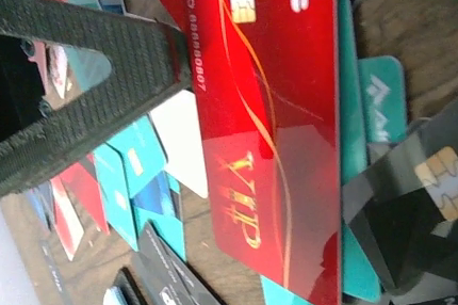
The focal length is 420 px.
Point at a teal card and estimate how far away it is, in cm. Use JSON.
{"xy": [382, 78], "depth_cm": 7.7}
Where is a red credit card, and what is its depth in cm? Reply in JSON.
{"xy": [252, 1], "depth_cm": 9.3}
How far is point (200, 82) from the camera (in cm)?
11.8
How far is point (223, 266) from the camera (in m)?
0.151
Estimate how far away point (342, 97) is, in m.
0.083
